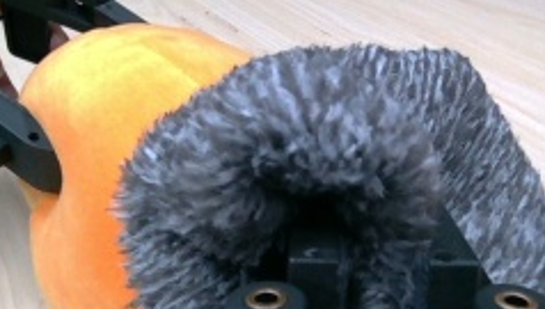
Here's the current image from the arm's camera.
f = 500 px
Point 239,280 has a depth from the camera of 0.085 metres.
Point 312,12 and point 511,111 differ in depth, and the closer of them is point 511,111.
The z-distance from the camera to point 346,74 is 0.083 metres.
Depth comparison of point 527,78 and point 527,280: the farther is point 527,78.
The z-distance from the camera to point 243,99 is 0.081 metres.
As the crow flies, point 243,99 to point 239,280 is 0.031 metres.
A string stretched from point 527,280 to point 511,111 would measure 0.261 metres.
